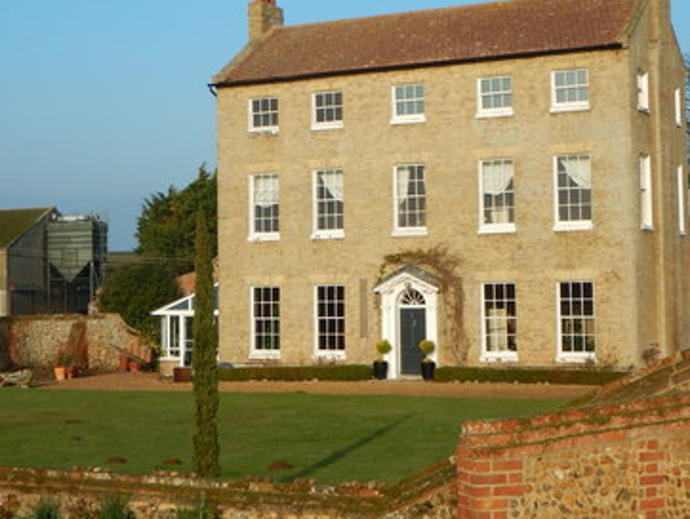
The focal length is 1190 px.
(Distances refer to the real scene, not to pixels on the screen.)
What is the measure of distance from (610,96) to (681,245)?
600cm

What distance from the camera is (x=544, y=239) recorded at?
1363 inches

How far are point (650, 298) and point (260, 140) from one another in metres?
13.1

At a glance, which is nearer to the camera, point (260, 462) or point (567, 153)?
point (260, 462)

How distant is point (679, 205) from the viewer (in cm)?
3732

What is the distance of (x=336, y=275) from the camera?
37130 millimetres

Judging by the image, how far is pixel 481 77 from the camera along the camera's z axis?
117 feet

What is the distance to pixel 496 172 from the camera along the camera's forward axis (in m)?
35.6

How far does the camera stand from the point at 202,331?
47.7ft

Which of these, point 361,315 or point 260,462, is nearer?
point 260,462

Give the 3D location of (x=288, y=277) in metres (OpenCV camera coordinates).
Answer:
(-1.79, 0.57, 37.81)

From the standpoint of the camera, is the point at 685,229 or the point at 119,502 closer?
the point at 119,502

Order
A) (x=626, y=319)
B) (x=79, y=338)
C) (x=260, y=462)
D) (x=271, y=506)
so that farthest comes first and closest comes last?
1. (x=79, y=338)
2. (x=626, y=319)
3. (x=260, y=462)
4. (x=271, y=506)

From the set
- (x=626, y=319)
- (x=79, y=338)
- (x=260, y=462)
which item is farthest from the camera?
(x=79, y=338)

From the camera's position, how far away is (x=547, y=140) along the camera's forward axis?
34.8 meters

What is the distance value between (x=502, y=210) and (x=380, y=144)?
439 cm

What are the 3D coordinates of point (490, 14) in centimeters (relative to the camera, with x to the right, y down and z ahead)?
(455, -766, 3712)

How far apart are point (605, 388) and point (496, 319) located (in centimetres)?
2082

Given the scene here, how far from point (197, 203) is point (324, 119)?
24.6 m

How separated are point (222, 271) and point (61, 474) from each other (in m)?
25.2

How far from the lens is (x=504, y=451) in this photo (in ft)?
34.8

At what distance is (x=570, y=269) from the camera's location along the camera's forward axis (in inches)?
1350

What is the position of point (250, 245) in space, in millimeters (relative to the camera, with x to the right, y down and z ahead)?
(-3054, -464, 38383)
